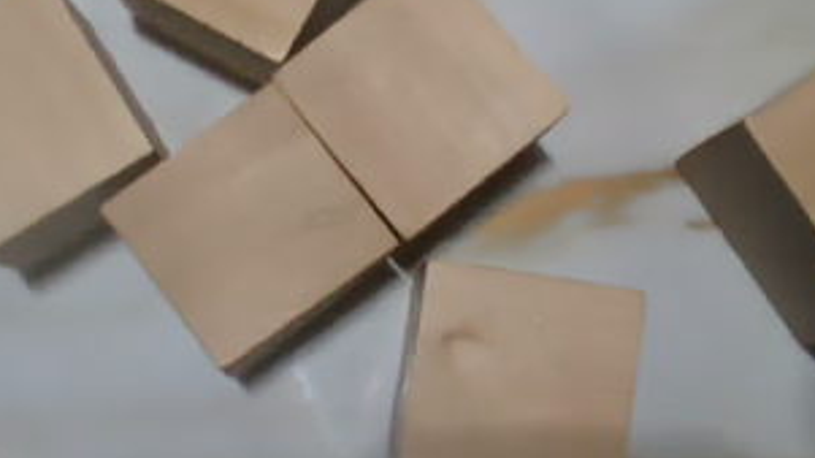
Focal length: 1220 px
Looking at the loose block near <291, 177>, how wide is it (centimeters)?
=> about 4.8 cm
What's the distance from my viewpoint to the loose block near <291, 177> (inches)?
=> about 10.9 in
